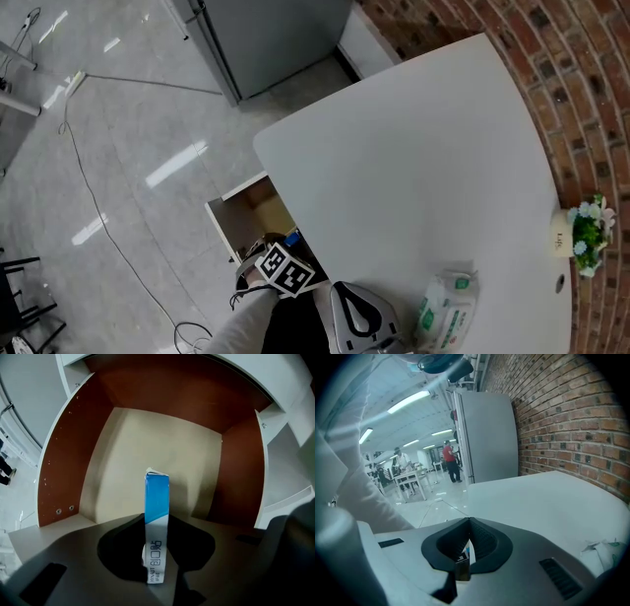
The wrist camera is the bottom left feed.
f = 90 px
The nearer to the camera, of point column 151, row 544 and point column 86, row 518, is point column 151, row 544.
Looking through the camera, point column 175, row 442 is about 17.1 cm away.
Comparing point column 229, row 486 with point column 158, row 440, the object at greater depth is point column 158, row 440.
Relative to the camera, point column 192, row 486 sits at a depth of 17.1 cm.
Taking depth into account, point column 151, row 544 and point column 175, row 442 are 17.9 cm apart.
